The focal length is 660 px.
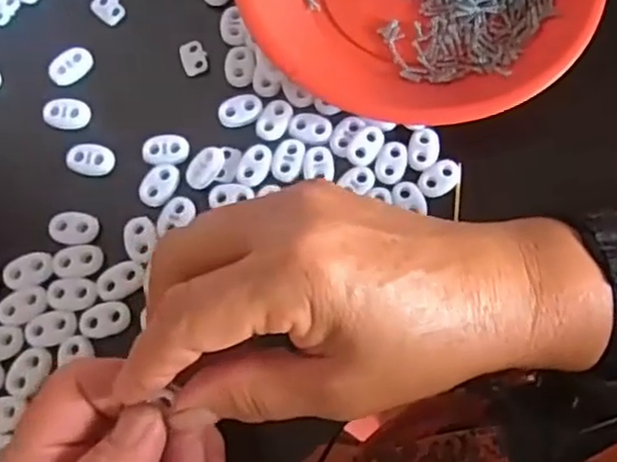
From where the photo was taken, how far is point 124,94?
363 mm

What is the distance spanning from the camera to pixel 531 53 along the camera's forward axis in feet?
1.073

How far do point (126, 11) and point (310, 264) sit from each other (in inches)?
9.64

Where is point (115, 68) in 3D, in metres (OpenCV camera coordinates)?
(-0.101, -0.088, 0.368)

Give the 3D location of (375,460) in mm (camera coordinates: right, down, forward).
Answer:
(38, 124, 370)

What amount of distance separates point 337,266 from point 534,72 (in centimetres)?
19.0

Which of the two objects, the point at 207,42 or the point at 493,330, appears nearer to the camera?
the point at 493,330

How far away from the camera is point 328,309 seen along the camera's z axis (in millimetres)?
197

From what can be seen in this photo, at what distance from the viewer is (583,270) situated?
227 mm

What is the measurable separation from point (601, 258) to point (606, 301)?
0.015 meters

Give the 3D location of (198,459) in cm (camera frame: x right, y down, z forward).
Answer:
(-3.8, 8.1, 25.4)

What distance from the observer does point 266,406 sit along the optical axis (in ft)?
0.731

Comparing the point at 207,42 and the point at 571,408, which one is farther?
the point at 207,42

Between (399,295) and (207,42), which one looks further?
(207,42)

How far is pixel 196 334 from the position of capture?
0.668 feet

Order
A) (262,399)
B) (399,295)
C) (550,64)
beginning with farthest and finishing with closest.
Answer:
(550,64) > (262,399) > (399,295)

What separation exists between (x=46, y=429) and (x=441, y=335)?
132mm

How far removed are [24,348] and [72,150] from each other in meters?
0.097

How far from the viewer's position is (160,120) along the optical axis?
0.355 m

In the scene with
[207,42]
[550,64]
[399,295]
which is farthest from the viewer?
[207,42]

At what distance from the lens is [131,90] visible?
1.191 ft

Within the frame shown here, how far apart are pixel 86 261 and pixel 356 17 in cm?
18.6

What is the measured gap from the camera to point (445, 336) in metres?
0.207
